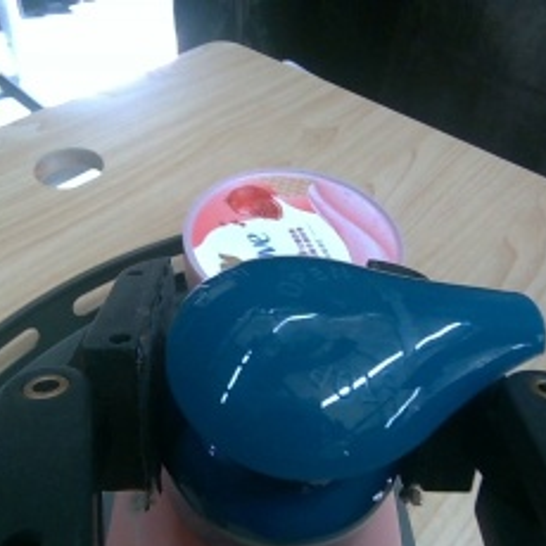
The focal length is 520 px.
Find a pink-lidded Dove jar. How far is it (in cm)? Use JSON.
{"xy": [271, 212], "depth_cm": 23.5}
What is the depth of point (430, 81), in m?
1.236
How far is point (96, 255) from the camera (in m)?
0.316
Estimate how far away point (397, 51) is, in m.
1.265
